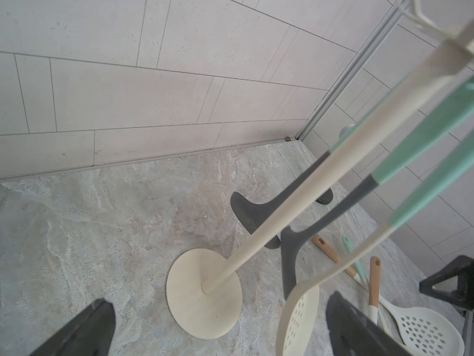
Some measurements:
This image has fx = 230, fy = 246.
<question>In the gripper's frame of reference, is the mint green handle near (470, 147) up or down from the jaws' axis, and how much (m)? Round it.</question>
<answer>up 0.04</answer>
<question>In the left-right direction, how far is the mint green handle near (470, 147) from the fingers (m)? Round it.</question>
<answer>right 0.14</answer>
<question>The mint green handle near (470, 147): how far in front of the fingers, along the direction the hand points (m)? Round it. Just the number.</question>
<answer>0.06</answer>
